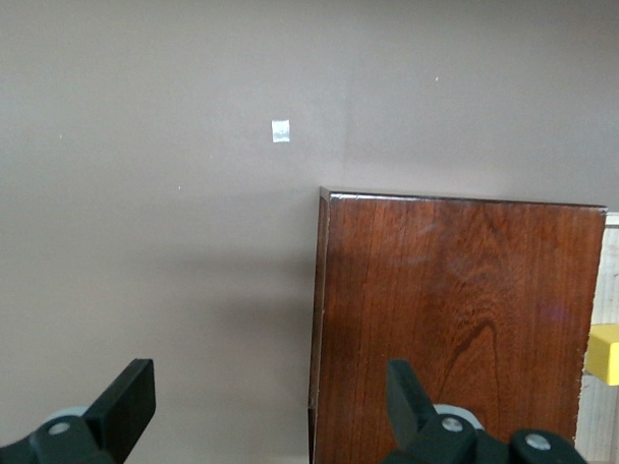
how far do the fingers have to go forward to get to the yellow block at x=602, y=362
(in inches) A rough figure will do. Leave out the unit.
10

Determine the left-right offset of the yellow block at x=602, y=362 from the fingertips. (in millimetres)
right: 345

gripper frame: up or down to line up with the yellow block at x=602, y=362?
down

